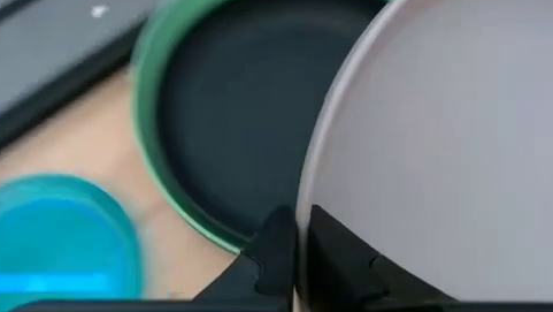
Operator: I'm trying to tell which is farther from the camera, the spot at (x=422, y=63) or the blue plate at (x=30, y=264).
Robot: The blue plate at (x=30, y=264) is more distant.
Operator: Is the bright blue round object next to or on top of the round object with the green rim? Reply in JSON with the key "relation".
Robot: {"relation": "next to"}
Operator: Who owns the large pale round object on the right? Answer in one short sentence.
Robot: The photo can't show who owns it.
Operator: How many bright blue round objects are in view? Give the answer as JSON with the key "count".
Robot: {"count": 1}
